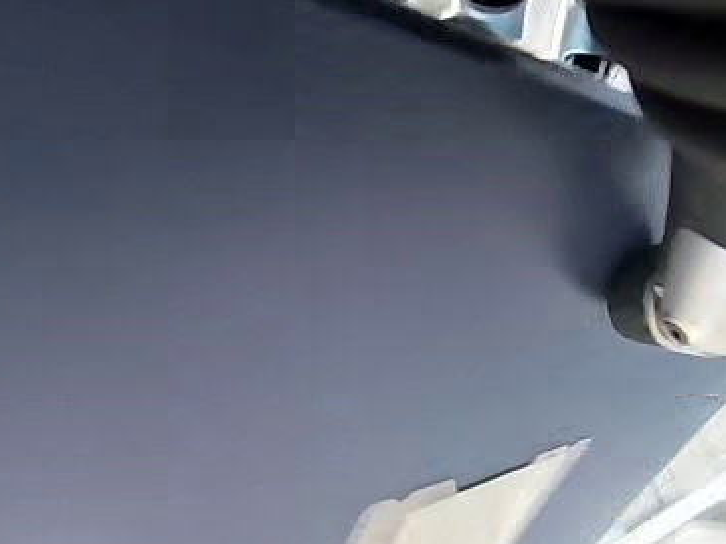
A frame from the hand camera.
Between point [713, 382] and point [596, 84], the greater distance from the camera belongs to point [713, 382].
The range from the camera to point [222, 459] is 9.8 cm.
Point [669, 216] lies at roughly 9.8 cm from the camera.
